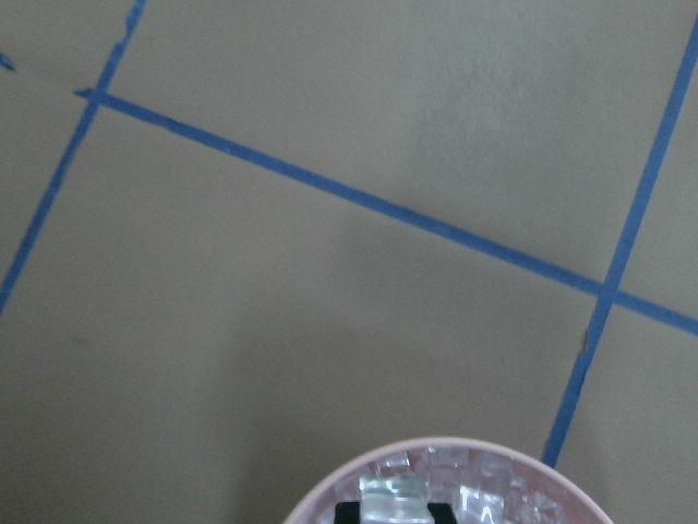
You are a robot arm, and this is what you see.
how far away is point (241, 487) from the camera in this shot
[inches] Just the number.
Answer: 13.7
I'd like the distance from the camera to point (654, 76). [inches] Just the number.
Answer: 14.3
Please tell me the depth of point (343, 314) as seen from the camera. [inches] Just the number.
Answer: 14.1
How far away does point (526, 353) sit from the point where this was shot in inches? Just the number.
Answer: 13.7
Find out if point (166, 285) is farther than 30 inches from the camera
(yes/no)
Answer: no
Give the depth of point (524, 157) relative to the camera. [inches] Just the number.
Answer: 14.3
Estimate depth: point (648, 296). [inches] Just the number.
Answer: 13.6
